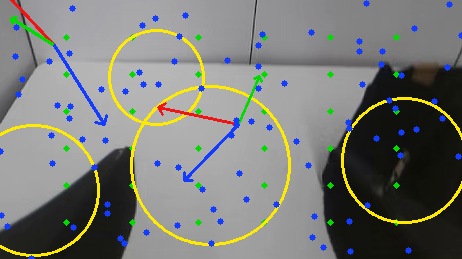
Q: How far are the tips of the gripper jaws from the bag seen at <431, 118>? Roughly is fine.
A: approx. 291 mm
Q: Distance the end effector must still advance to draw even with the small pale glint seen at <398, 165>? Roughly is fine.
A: approx. 215 mm
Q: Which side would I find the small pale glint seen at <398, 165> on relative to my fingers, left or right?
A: right
